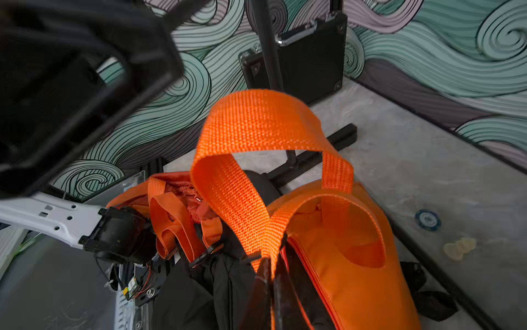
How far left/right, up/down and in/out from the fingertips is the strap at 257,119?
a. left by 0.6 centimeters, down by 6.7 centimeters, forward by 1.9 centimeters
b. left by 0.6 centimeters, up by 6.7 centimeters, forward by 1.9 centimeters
b.
